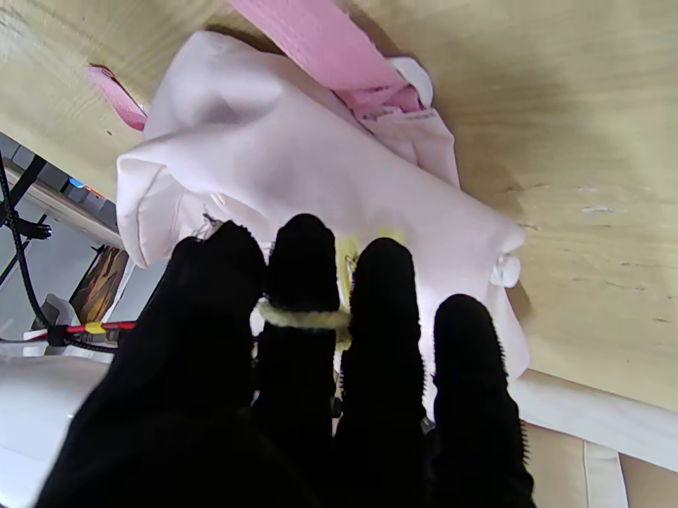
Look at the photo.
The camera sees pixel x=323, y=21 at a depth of 17.8 cm.
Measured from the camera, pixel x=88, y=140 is 48.0 cm away.
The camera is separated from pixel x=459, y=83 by 18.9 cm.
